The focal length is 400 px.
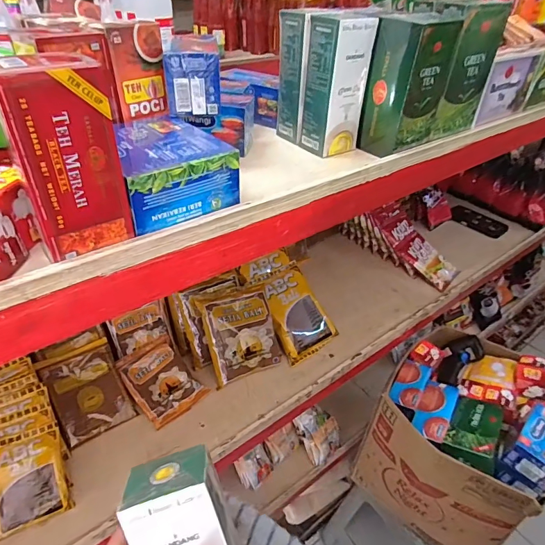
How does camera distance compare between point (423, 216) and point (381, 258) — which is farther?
point (423, 216)

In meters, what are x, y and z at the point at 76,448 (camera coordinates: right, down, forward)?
(-0.296, 0.267, 0.592)

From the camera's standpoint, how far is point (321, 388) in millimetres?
718

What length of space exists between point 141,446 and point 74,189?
0.470 metres

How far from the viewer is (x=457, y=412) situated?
2.623 feet

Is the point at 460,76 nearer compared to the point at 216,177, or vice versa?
the point at 216,177

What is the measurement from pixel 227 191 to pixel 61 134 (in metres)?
0.154

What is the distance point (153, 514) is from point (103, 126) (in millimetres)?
265

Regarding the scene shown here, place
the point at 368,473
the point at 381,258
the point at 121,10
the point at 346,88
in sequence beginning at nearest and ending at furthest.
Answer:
the point at 346,88
the point at 121,10
the point at 368,473
the point at 381,258

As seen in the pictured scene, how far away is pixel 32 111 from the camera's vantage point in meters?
0.244

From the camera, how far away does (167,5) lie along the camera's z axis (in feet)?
2.618

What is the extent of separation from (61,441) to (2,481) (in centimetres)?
8.3

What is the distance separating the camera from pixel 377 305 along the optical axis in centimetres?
90.8

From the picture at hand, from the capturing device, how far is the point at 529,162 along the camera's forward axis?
116.8 centimetres

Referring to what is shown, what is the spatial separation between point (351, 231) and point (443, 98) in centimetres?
58.8

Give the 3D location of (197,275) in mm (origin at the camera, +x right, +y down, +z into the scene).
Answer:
(-73, 3, 389)

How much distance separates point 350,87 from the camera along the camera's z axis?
1.594ft

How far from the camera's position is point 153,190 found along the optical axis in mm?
326

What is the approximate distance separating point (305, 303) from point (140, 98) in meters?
0.492

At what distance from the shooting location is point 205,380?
727 millimetres

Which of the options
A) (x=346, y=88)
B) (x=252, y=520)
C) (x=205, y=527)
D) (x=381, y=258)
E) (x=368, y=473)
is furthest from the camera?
(x=381, y=258)

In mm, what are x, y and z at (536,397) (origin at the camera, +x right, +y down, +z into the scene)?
(547, 260, 841)

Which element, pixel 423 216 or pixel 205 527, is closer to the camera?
pixel 205 527
